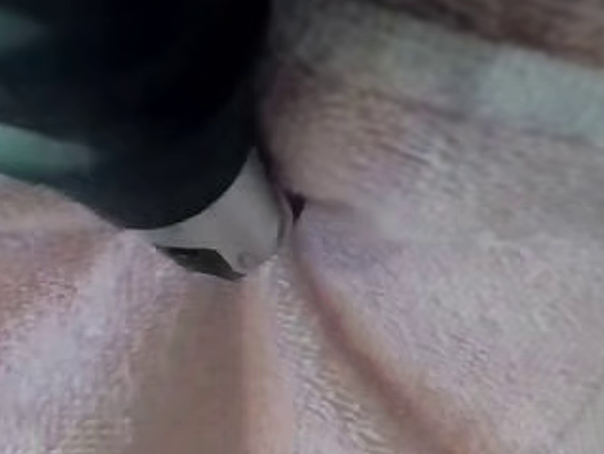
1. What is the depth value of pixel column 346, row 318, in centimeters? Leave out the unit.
11.3
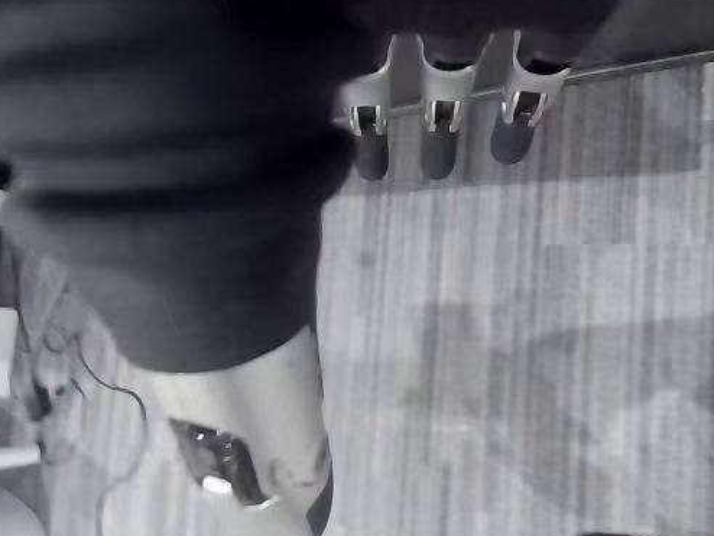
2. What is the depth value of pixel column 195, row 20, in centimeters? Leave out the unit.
10.6
